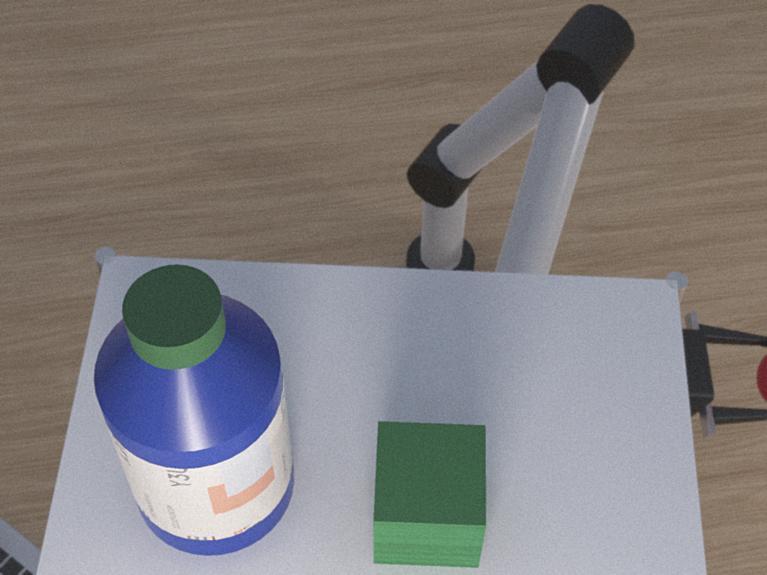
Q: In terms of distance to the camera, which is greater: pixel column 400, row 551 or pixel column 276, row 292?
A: That would be pixel column 276, row 292.
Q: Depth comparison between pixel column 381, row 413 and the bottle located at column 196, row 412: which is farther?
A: My answer is pixel column 381, row 413.
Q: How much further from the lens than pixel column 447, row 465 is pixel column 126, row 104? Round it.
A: 96 cm.
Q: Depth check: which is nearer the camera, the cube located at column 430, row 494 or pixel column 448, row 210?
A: It's the cube located at column 430, row 494.
